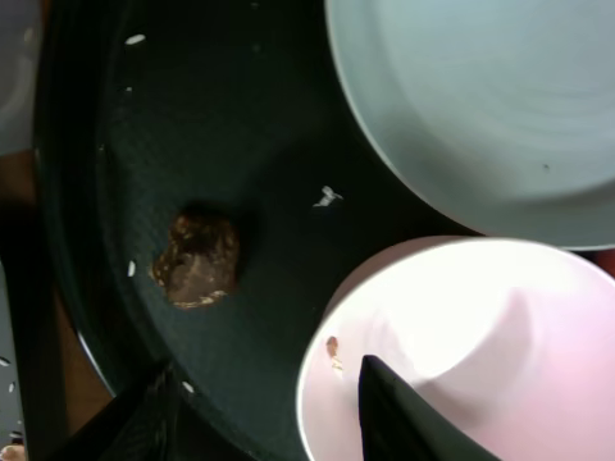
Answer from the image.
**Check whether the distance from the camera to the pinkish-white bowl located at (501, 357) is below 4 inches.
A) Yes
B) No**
B

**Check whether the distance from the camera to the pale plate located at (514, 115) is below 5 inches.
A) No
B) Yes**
A

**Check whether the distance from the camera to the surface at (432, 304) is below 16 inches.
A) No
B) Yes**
B

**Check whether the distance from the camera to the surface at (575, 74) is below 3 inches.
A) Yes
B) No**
B

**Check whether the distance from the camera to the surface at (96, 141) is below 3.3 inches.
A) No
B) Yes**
A

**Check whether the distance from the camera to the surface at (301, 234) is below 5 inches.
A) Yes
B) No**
B

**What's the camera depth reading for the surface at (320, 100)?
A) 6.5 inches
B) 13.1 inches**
A

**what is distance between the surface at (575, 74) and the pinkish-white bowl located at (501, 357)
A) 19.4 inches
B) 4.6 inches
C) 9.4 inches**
B

